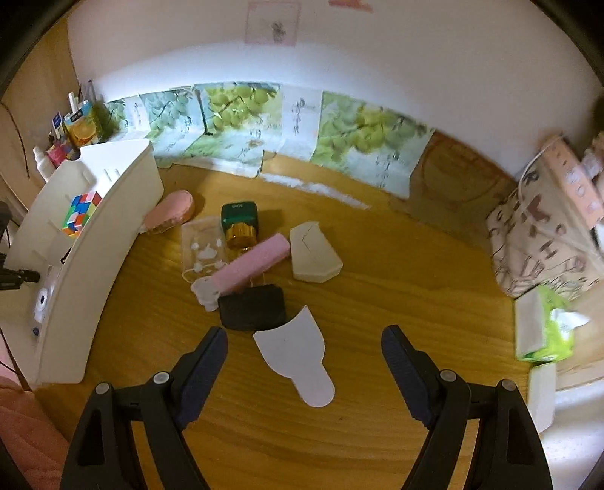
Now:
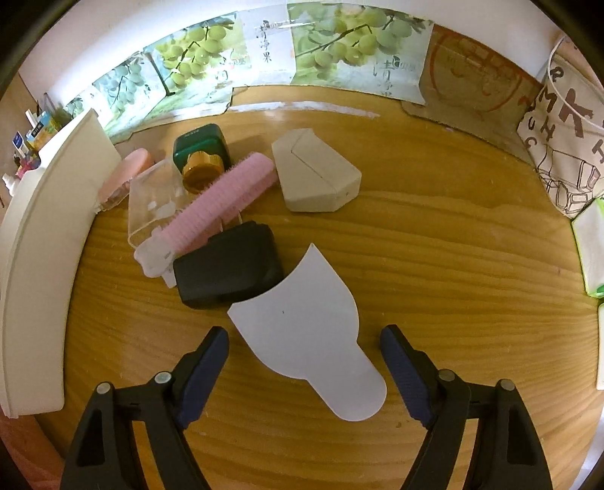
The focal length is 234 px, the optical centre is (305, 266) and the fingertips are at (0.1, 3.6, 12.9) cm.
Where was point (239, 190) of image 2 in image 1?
[266, 260]
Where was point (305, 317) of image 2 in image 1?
[296, 345]
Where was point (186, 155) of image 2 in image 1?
[231, 222]
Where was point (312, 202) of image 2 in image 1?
[308, 276]
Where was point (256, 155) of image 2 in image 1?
[279, 235]
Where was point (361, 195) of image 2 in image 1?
[340, 274]
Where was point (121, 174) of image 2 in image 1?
[169, 211]
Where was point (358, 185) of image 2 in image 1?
[339, 270]
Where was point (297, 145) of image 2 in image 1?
[306, 236]
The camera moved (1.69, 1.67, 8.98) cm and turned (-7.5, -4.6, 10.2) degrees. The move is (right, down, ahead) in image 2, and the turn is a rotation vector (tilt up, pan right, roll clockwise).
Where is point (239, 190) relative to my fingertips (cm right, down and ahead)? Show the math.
Same point in image 1: (266, 260)
Lens distortion: too large to triangulate
Depth by eye ≈ 13.4 cm
Right of the camera ≈ -4.0 cm
Down from the camera ≈ -4.7 cm
Offset = (right, down, depth) - fingertips = (-4.0, -4.7, 13.4) - (0.1, 3.6, 12.9) = (-4.1, -8.3, 0.5) cm
Between the fingers? no
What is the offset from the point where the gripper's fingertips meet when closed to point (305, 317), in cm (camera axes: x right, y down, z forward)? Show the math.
Same point in image 1: (296, 345)
Lens distortion: small
With the camera's turn undone = (296, 345) rotated by (7.5, 4.6, -10.2) degrees = (326, 311)
Parallax in x = 326 - 305 = 21 px
Pixels from centre = 326 - 305 = 21 px
Depth = (focal length * move right - pixels from centre * move ahead) / parallax = (234 * 1.69 - 21 * 8.98) / 21 = (395.46 - 188.58) / 21 = 206.88 / 21 = 9.9 cm
Right of the camera = (x - centre x) * depth / focal length = (305 - 305) * 9.9 / 234 = 0.0 cm
Down from the camera = (y - centre y) * depth / focal length = (317 - 266) * 9.9 / 234 = 2.2 cm
Offset = (right, down, depth) - fingertips = (0.0, 2.2, 9.9) - (0.1, 3.6, 12.9) = (-0.1, -1.4, -3.0) cm
Between the fingers? no
